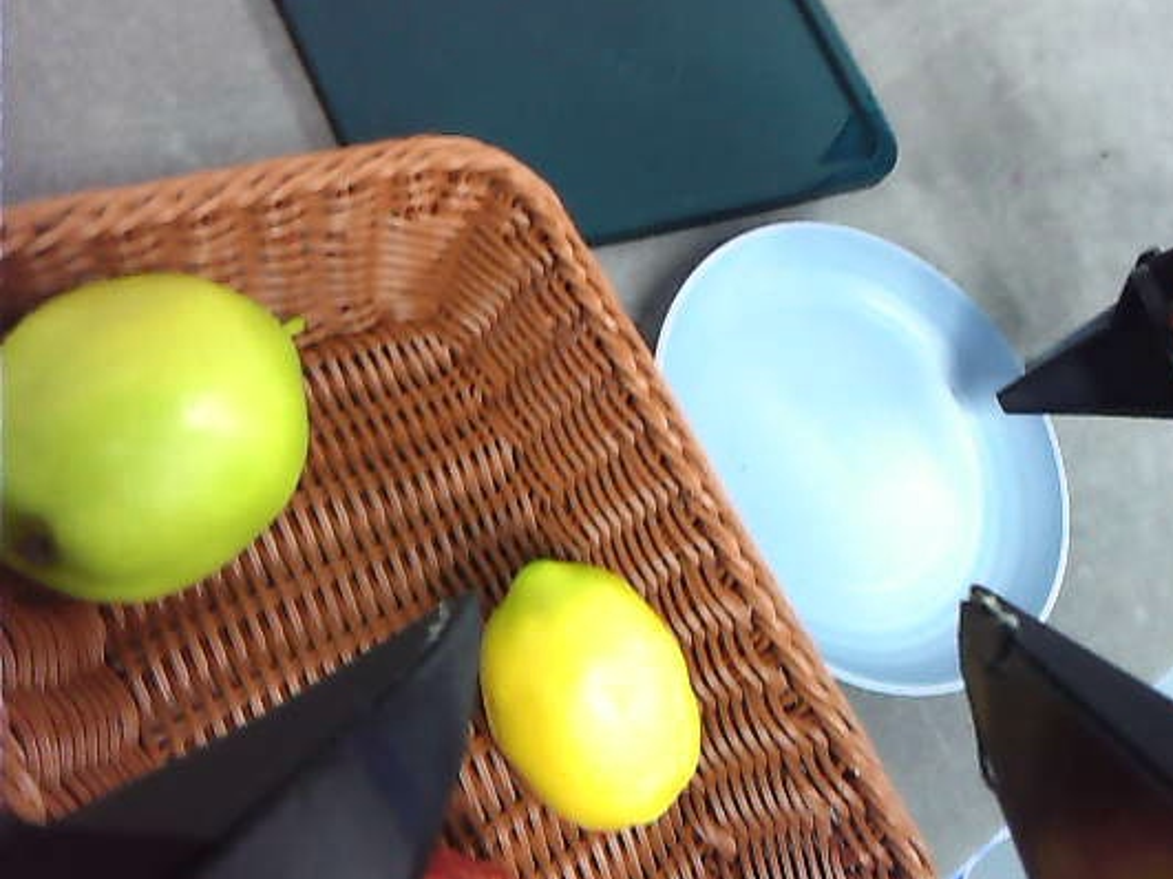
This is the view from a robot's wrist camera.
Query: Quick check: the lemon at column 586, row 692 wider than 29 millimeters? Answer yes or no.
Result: Yes
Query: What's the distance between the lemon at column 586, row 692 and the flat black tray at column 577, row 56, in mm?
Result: About 293 millimeters
